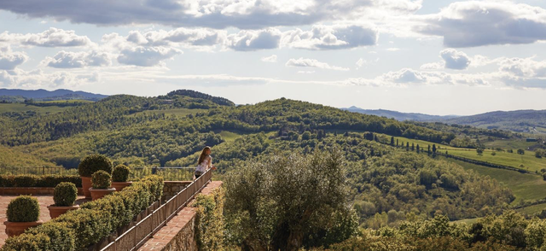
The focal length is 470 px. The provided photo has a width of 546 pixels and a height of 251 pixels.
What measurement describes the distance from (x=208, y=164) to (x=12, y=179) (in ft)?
27.4

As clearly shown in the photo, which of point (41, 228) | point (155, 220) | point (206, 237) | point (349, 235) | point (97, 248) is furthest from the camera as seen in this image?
point (349, 235)

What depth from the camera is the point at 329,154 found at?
30344mm

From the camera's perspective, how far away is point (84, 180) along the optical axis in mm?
16234

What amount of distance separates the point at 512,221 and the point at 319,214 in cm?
3073

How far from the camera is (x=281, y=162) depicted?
1211 inches

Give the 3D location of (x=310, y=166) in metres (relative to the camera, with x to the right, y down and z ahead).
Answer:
(2.37, 2.59, 29.95)

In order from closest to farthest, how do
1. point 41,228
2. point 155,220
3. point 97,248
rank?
1. point 41,228
2. point 97,248
3. point 155,220

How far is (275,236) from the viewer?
98.1ft

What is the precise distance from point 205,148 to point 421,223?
154 ft

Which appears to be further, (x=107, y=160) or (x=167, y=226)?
(x=107, y=160)

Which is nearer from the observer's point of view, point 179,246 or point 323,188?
point 179,246

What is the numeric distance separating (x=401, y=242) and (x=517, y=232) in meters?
24.0

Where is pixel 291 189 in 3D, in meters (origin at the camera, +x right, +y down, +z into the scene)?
(1.13, 3.97, 28.95)

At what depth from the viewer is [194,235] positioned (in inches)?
575

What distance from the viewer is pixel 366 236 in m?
43.8

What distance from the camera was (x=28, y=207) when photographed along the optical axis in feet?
33.2

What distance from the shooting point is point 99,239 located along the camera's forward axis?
1012 cm

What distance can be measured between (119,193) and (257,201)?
18.5 m

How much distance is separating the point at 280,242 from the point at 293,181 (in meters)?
4.20

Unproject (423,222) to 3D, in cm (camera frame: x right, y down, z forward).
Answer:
(2004, 1289, 6247)

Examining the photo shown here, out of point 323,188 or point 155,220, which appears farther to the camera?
point 323,188

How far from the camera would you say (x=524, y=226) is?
49688 mm
